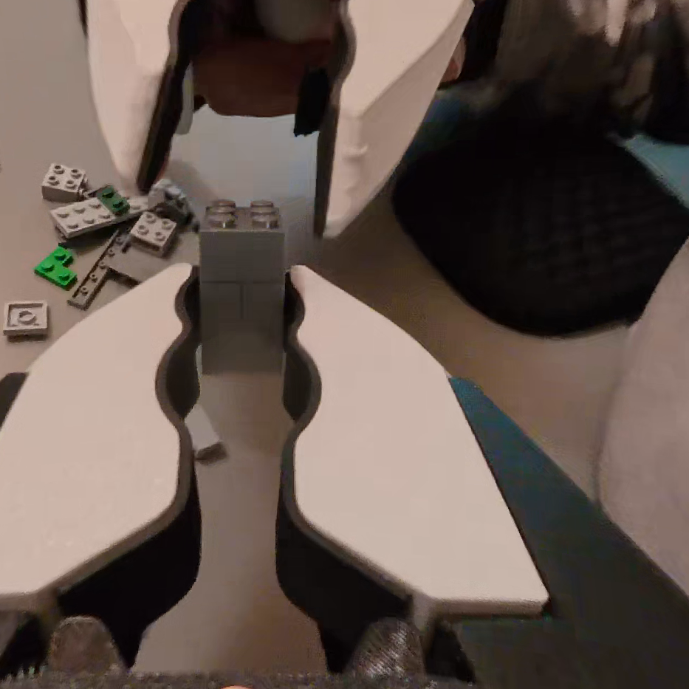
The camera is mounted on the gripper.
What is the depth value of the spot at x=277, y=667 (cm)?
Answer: 18.4 cm
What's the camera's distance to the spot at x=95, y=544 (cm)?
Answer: 6.4 cm
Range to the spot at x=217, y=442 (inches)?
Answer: 8.4 in
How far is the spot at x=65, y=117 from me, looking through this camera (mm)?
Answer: 285 mm
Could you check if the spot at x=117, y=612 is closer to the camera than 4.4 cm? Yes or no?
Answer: No
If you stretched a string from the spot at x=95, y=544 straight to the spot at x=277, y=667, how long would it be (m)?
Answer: 0.141 m
